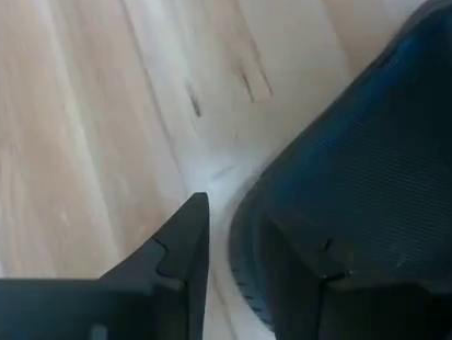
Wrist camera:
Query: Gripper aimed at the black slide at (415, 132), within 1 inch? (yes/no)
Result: No.
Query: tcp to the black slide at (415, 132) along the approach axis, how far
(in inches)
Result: Approximately 1.1 inches.
